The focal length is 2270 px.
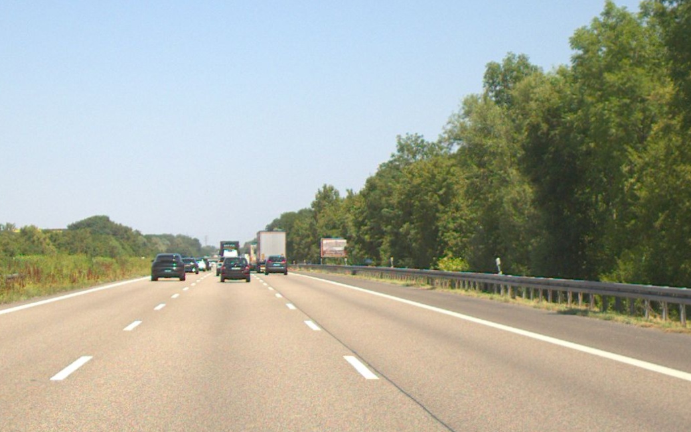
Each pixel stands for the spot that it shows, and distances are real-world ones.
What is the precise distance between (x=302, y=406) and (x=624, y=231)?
5729 centimetres

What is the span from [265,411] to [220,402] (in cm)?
126

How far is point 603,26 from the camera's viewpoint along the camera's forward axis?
7279cm

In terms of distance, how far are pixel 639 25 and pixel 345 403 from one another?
167 ft

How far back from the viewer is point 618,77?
71.7m

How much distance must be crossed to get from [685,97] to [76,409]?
42.0 meters

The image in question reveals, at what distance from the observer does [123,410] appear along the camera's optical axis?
2134 centimetres

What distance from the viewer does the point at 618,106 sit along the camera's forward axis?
71531 mm

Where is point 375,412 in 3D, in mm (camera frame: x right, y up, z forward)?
(281, -1826, 21259)

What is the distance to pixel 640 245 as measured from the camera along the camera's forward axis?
73657 mm

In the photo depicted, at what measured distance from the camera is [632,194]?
7346 centimetres

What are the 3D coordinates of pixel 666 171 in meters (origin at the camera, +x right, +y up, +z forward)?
(8.85, 1.22, 63.21)

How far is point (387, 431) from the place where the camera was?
744 inches

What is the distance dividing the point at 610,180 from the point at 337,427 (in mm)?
61858

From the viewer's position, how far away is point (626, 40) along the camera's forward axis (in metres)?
71.4

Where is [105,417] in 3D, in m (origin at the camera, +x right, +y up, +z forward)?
(-2.16, -1.81, 20.36)

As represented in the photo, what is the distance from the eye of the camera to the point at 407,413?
21184mm
